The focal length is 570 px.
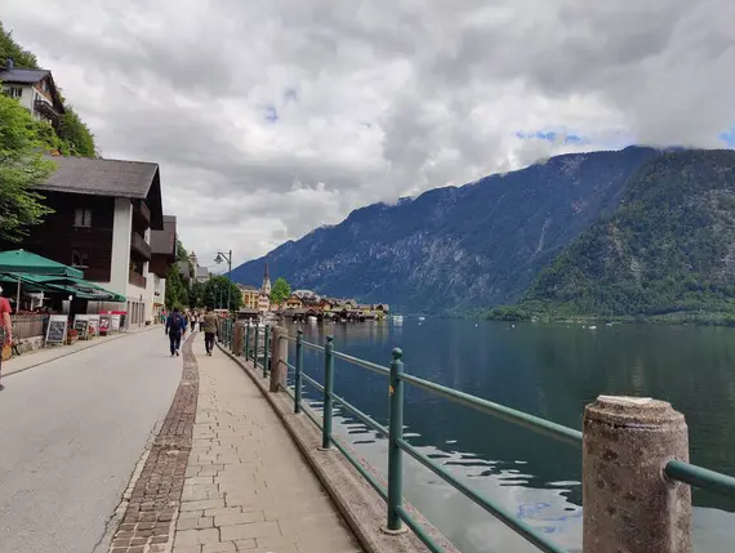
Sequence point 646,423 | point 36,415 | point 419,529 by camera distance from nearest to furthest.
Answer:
point 646,423 < point 419,529 < point 36,415

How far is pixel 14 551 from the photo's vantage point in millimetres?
3685

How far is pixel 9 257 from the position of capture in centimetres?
1741

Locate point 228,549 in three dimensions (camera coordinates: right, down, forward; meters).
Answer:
(-0.91, 1.80, 3.76)

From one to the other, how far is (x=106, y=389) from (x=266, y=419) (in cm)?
447

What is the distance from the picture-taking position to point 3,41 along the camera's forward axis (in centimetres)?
6004

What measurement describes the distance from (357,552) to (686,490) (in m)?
2.56

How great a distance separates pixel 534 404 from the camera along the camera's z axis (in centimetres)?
2678

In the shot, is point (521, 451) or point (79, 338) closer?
point (521, 451)

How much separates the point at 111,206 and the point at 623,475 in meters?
42.5

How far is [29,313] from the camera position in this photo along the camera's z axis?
1964 cm

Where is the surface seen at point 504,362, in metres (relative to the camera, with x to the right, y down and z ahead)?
(11.63, 7.32, 48.59)

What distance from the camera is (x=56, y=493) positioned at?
16.0 feet

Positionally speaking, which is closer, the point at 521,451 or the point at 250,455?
the point at 250,455

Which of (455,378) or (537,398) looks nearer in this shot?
(537,398)

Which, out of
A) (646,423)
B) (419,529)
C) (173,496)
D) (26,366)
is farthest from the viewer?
(26,366)

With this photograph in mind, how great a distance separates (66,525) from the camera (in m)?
4.15

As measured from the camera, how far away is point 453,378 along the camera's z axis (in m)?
36.0

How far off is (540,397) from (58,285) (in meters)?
22.5

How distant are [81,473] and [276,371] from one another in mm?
5501

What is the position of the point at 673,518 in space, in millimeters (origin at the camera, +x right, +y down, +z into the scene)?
(922, 730, 1734)

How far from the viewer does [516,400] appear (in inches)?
1091

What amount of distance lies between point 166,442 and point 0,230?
112 ft
